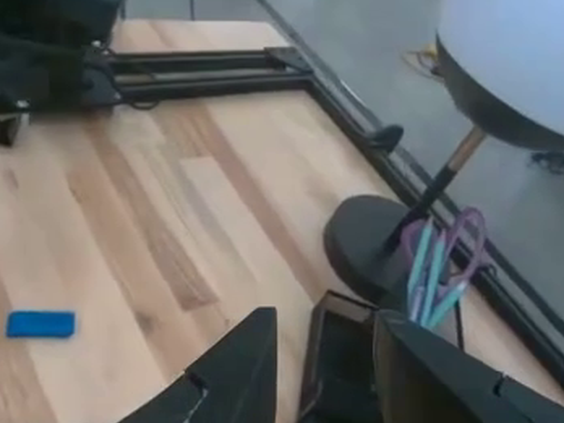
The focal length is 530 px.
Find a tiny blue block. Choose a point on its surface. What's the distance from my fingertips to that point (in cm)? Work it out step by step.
Where the fingertips would meet: pixel (328, 329), depth ~ 10.9 cm
Tiny blue block: pixel (33, 323), depth ~ 41.8 cm
Ahead = object depth - fingertip depth = 41.8 - 10.9 = 30.9 cm
Right of the fingertips ~ -20.6 cm
Down from the fingertips ~ 4.8 cm
Total distance = sqrt(ahead**2 + right**2 + down**2) = sqrt(30.9**2 + (-20.6)**2 + 4.8**2) = 37.4 cm
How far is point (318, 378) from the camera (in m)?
0.47
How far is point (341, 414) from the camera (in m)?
0.46
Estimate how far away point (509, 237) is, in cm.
237.0
